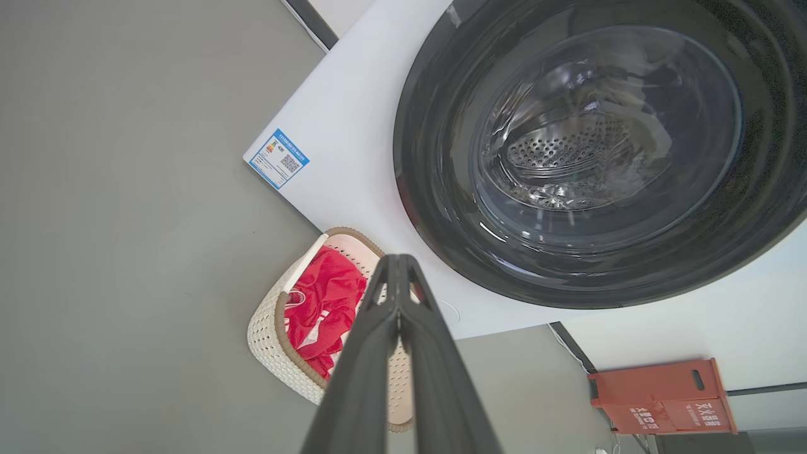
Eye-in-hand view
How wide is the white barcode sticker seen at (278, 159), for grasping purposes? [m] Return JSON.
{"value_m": 0.070}

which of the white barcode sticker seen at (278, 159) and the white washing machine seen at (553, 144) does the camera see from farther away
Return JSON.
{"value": "white barcode sticker"}

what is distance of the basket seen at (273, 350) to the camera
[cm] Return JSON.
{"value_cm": 38.8}

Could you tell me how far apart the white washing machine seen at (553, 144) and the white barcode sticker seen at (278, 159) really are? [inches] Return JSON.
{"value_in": 17.5}

